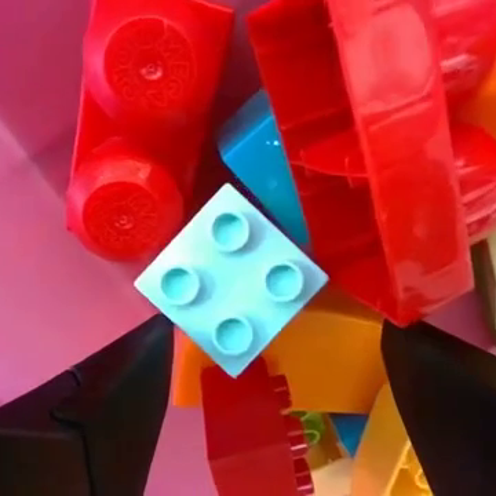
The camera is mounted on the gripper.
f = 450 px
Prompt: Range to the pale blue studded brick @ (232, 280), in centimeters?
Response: 9.7 centimeters

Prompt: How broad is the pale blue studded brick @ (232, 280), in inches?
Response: 1.2 inches

